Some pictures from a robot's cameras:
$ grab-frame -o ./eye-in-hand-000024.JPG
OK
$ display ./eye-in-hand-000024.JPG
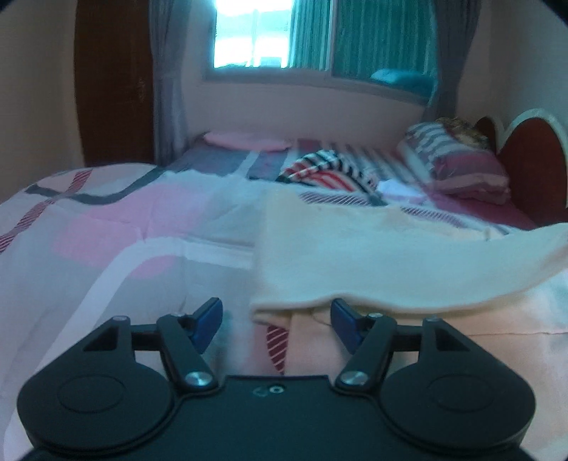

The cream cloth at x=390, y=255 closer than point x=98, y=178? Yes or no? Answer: Yes.
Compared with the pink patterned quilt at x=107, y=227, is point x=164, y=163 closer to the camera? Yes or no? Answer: No.
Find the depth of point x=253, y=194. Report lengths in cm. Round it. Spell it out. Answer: Thirty-two centimetres.
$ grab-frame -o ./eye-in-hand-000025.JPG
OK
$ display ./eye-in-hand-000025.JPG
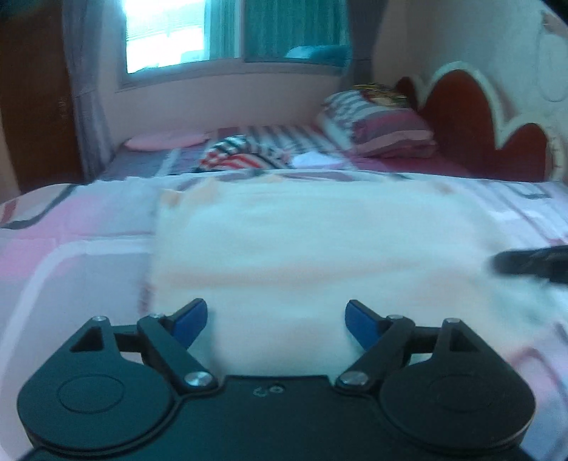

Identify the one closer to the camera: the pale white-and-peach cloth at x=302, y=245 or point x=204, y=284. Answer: Point x=204, y=284.
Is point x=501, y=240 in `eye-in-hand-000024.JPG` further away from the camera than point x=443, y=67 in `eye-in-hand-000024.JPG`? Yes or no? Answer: No.
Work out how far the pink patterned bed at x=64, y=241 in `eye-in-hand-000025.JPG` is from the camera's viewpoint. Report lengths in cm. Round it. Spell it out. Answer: Twenty-three centimetres.
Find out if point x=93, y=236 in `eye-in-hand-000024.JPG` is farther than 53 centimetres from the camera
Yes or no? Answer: No.
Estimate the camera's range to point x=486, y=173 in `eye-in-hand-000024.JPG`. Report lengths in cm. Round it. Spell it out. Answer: Ninety-eight centimetres.
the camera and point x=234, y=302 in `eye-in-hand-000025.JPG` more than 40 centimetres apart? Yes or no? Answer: No.
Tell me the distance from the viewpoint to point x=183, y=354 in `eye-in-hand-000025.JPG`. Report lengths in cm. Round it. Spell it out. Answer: Seven centimetres.
